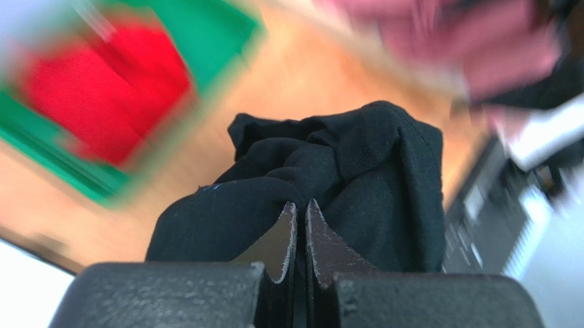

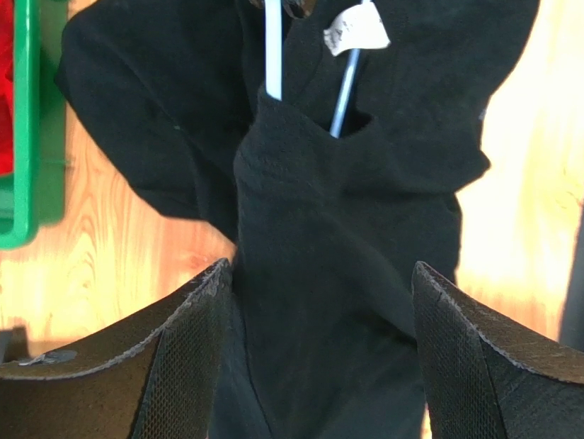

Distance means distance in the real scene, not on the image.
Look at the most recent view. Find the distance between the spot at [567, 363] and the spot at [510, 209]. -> 11.7 inches.
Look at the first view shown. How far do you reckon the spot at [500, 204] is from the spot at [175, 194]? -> 22.2 inches.
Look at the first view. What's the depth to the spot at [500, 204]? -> 22.3 inches.
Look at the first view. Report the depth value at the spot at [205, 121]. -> 21.3 inches.
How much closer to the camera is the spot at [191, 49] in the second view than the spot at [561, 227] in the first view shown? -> 10.8 inches.
